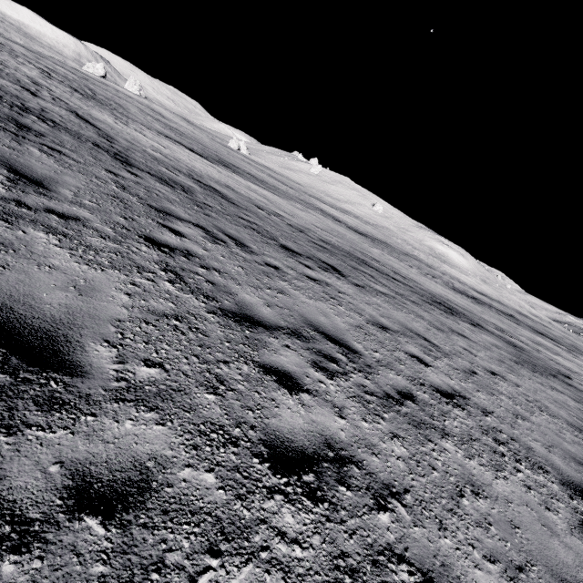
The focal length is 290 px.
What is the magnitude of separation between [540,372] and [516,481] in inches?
431

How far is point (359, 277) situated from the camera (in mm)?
11352

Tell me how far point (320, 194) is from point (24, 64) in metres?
60.4

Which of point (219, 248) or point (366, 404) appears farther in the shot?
point (219, 248)

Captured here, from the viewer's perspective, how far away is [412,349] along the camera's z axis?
6738 millimetres

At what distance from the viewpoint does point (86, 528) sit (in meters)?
1.46

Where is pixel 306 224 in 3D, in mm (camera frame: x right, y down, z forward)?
(933, -4156, 18094)

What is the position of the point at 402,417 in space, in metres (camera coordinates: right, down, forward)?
(1.50, 1.71, 3.95)

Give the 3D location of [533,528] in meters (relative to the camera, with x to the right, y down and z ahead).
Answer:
(2.68, 2.63, 3.23)

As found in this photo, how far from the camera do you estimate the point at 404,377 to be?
16.9 feet

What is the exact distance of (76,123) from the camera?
432 inches

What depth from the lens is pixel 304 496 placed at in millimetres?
2221

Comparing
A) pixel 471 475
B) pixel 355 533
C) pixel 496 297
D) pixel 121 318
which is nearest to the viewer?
pixel 355 533

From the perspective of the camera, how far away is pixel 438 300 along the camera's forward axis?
16.5 metres

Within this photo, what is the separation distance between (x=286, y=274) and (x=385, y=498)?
5.18 meters

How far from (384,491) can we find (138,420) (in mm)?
2223

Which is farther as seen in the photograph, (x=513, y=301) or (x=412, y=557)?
(x=513, y=301)

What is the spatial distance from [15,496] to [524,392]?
1051cm

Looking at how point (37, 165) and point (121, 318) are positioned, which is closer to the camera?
point (121, 318)

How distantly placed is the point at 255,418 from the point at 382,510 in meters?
1.31

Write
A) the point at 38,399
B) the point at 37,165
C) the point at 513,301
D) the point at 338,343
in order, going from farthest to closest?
1. the point at 513,301
2. the point at 37,165
3. the point at 338,343
4. the point at 38,399

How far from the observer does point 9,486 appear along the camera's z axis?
1459 mm

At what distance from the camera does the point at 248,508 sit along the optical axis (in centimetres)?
194
